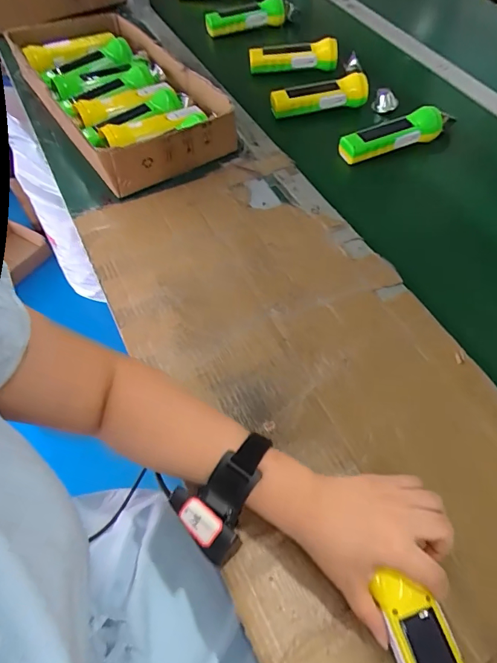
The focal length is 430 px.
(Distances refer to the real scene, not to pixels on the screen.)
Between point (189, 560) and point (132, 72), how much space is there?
0.741m

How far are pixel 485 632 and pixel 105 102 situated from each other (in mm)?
801

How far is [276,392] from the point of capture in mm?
451

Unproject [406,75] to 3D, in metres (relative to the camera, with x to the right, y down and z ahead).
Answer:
(0.329, -0.533, 0.879)

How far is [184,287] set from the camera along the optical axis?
0.532 metres

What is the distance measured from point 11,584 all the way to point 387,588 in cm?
25.7

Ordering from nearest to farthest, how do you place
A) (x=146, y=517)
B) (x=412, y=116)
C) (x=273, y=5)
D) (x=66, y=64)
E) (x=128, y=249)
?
(x=146, y=517) < (x=128, y=249) < (x=412, y=116) < (x=66, y=64) < (x=273, y=5)

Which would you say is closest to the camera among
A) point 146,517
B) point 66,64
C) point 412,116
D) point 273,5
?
point 146,517

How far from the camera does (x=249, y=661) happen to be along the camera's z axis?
0.406m

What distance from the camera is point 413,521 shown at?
31.9 centimetres

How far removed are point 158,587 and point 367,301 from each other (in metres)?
0.387

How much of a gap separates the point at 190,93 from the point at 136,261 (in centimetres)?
32.8

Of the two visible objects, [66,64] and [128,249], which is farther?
[66,64]

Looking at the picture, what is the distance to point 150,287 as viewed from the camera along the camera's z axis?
533 mm

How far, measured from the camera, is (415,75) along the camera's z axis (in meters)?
0.871

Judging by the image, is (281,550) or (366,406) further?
(366,406)

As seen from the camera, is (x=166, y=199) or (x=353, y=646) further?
(x=166, y=199)

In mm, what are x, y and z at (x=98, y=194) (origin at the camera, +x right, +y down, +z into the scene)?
(-218, -199, 629)

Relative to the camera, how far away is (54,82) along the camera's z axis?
2.267 feet

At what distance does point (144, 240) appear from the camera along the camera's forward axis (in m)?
0.578

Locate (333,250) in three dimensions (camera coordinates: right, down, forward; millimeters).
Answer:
(114, -108, 564)

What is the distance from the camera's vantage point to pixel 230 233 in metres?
0.580

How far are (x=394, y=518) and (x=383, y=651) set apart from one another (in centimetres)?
11.2
